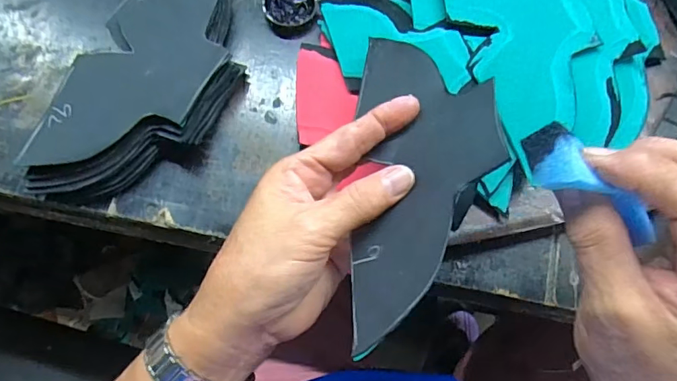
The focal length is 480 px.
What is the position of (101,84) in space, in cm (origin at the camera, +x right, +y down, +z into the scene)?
(-16.0, -7.1, 32.1)

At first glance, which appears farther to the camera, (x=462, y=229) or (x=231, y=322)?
(x=462, y=229)

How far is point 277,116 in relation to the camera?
1.174ft

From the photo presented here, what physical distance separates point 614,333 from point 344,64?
230 mm

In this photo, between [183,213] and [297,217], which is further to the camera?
[183,213]

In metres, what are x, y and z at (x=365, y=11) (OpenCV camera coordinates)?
(0.020, -0.131, 0.352)

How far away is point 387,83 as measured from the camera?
0.297 m

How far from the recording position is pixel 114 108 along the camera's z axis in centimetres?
31.6

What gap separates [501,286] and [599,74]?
0.156 meters

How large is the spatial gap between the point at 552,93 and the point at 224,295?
9.41 inches

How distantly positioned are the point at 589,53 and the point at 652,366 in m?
0.204

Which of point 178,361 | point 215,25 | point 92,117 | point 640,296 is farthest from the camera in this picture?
point 215,25

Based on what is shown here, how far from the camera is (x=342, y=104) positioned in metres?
0.339

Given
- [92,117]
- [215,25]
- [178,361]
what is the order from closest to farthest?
[178,361] < [92,117] < [215,25]

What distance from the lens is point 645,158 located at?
0.190 metres

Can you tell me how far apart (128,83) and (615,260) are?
30.2 centimetres

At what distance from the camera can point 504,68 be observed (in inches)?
12.50

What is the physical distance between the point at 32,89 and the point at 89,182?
0.337 feet

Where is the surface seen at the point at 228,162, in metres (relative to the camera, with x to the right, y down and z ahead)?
(-0.080, -0.020, 0.347)

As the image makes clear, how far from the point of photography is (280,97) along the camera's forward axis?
36.2 cm

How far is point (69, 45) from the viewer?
36.8 cm

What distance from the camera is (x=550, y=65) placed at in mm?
316

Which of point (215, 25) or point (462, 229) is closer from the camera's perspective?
point (462, 229)
